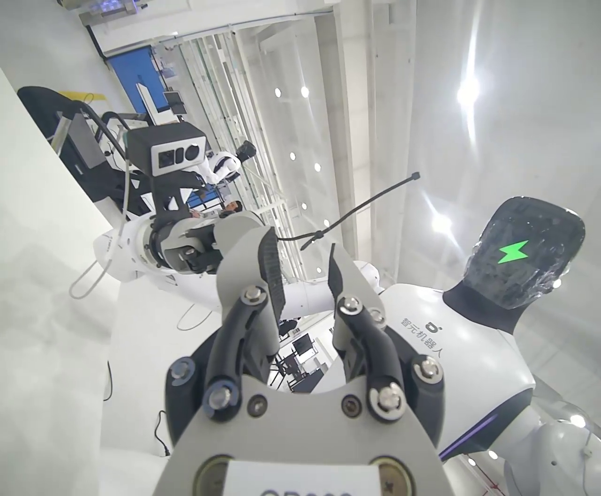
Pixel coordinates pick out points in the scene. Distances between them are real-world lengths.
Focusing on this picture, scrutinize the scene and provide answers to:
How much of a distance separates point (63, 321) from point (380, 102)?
4.87 meters

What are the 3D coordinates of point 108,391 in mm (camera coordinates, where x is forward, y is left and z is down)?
(1039, 981, 709)

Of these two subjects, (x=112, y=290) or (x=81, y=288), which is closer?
(x=81, y=288)

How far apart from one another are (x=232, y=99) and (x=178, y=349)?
5.31 meters

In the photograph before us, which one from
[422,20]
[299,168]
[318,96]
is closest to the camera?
[422,20]

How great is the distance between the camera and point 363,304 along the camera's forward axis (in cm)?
9.1

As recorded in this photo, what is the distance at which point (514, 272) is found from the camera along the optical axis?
388 millimetres

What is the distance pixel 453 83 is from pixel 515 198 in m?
3.65

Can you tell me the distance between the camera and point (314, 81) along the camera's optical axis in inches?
170.24

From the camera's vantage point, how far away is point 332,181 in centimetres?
536.7

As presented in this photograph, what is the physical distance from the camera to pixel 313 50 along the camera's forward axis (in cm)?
401.1

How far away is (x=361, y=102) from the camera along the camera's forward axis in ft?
13.24

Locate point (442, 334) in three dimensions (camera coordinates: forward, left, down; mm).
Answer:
(352, -218, 138)

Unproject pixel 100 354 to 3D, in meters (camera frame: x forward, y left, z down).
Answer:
(0.316, 0.307, 0.159)

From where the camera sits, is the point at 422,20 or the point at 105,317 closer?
the point at 105,317

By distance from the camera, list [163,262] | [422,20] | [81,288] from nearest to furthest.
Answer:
[163,262] → [81,288] → [422,20]

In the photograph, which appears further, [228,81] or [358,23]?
[228,81]

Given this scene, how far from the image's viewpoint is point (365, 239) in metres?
5.46

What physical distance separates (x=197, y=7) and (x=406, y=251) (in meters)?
5.71

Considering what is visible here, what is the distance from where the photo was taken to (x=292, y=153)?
573.9cm

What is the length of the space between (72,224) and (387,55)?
469.6cm

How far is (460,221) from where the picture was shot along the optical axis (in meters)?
3.59

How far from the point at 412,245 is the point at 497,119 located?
8.403ft
